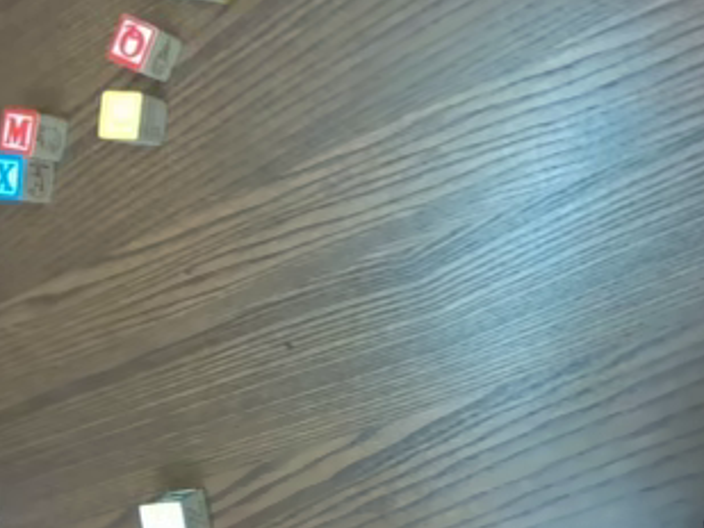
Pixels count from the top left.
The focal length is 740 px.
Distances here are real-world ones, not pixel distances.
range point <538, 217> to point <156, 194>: 24.8 centimetres.
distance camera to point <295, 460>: 45.5 centimetres.
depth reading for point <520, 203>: 40.9 centimetres.
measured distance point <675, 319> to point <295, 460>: 23.3 centimetres.
